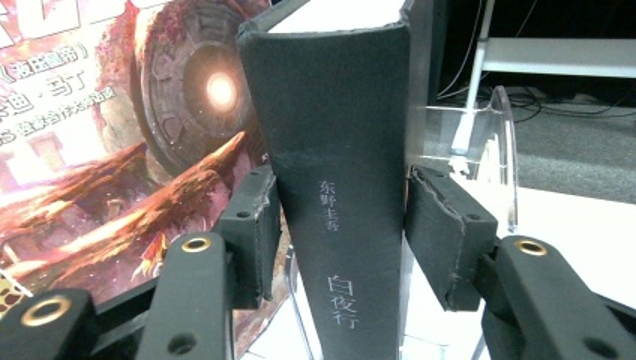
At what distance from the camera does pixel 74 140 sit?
5.07 inches

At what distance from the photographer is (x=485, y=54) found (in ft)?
4.984

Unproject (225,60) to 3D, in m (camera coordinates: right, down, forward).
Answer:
(-0.051, -0.067, 0.183)

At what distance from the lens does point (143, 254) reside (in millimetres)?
158

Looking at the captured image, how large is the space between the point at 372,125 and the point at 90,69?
12.2 cm

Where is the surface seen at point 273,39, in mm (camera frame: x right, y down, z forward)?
(-9, -30, 70)

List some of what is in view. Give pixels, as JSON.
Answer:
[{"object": "clear bookend", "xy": [497, 143]}]

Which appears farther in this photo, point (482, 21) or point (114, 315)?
point (482, 21)

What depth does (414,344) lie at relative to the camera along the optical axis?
219mm

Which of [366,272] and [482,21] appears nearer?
[366,272]

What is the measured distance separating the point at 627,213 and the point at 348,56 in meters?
0.349

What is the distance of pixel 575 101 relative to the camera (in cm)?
173.0

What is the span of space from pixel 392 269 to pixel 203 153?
12.0cm

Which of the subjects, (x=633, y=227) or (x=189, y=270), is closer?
(x=189, y=270)

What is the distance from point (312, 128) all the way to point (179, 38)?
4.71 inches

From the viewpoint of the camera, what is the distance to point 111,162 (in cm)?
14.1

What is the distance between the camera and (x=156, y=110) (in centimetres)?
15.4

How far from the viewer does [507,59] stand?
149.6cm
